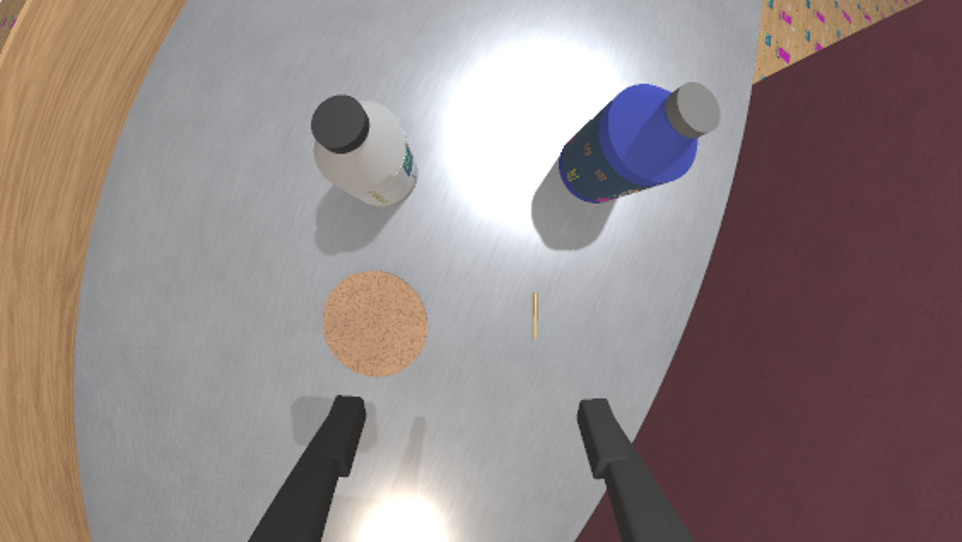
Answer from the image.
the coaster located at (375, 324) distance from fingertips	26 centimetres.
the bottle located at (369, 153) in-plane gripper correction	Left: 6 centimetres, up: 5 centimetres.
gripper lateral delta to the bottle located at (638, 141)	Right: 10 centimetres.
left or right from the fingertips to the spot at pixel (544, 291)	Right.
closest to claw, the spot at pixel (306, 356) or the spot at pixel (212, 450)	The spot at pixel (306, 356).
the bottle located at (369, 153) distance from lens	21 centimetres.
forward gap from the jaw tips along the tool axis to the bottle located at (638, 141)	15 centimetres.
Image vertical correction to aim the jaws at the bottle located at (638, 141)	Up.
